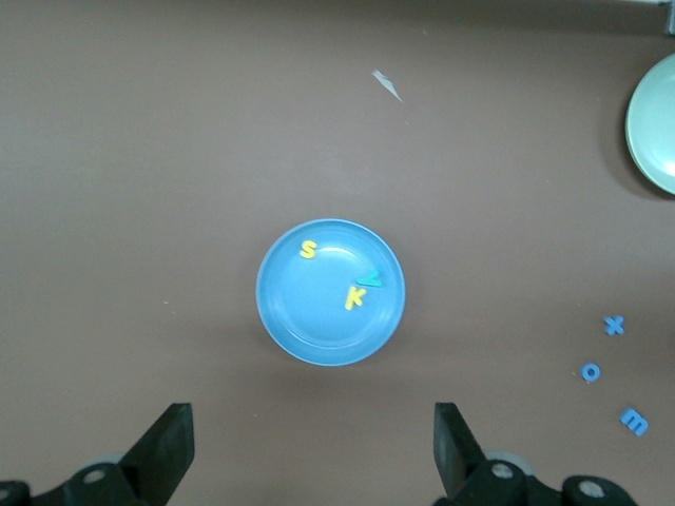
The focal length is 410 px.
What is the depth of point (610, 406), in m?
0.582
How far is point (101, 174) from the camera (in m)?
0.558
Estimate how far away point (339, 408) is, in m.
0.576
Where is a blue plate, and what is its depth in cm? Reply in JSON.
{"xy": [331, 284], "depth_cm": 56.3}
